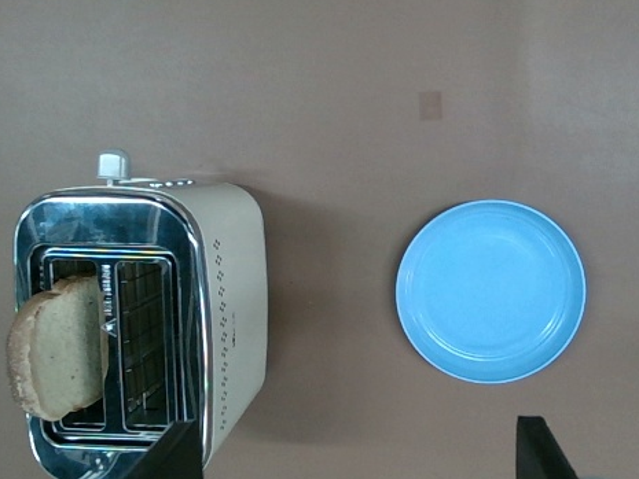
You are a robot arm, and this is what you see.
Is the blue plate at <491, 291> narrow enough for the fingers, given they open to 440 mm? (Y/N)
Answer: Y
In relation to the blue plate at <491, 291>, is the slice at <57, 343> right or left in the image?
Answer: left
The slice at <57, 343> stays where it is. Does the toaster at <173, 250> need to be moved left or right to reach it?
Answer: left
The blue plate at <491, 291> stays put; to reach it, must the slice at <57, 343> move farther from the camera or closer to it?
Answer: farther
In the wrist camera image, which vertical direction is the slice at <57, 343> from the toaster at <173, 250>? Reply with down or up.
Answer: down
